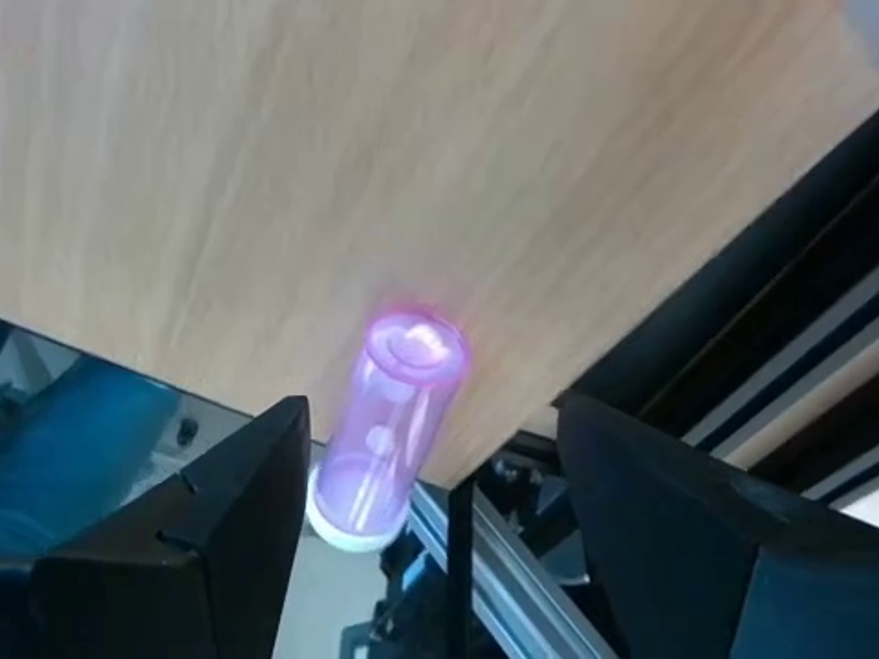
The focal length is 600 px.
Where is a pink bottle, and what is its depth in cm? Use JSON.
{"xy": [387, 425], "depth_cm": 14.1}
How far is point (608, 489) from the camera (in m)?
0.09
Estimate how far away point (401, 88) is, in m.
0.10
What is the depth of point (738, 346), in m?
0.18
